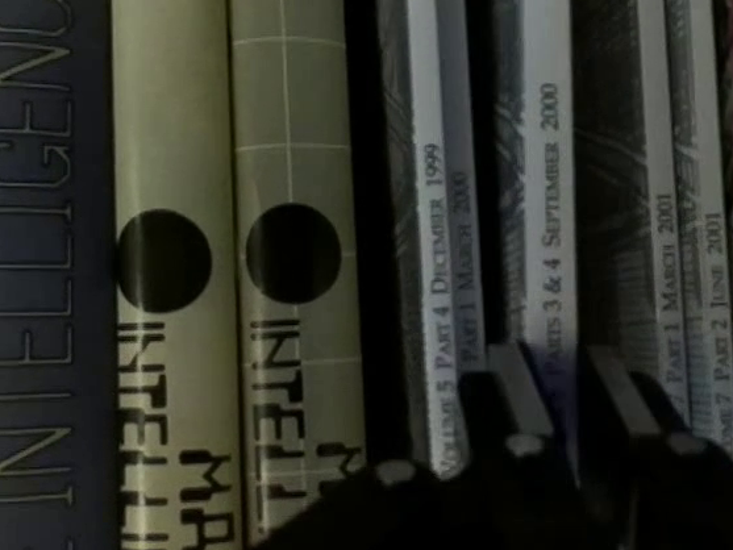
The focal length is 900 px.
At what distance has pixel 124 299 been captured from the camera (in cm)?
20.6

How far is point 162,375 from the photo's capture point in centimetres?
20.4

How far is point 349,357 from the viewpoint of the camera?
0.214 metres

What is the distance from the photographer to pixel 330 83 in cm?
21.7

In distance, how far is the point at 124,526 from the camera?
8.02 inches

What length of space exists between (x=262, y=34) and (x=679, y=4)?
9.4 cm

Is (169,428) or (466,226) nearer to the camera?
(466,226)

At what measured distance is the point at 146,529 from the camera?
7.94 inches

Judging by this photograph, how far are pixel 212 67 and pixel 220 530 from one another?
0.107 metres

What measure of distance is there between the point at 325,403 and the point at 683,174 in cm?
9.4

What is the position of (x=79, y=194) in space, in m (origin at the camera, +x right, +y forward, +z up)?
(-0.064, 0.205, 0.018)

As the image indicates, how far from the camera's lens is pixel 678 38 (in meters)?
0.175

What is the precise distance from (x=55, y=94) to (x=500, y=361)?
0.119 m

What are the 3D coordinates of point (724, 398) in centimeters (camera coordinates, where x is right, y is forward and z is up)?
(6.9, 17.1, -2.4)

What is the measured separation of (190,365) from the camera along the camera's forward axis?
0.673ft

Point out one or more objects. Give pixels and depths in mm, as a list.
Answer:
- slim white-spined journal (546, 91): 160 mm

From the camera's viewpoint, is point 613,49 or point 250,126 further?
point 250,126
